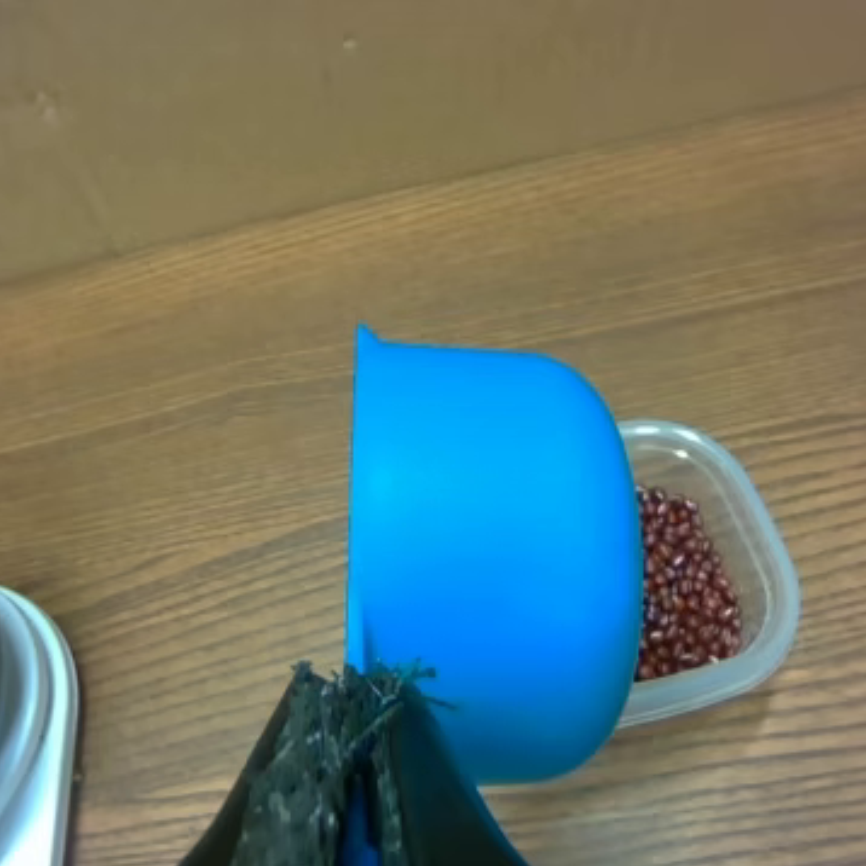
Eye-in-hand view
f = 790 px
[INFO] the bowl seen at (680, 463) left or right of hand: Right
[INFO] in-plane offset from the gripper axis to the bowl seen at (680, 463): Right: 5.0in / down: 3.1in
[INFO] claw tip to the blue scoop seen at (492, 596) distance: 0.8in
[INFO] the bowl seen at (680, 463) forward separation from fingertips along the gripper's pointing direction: 8.8in
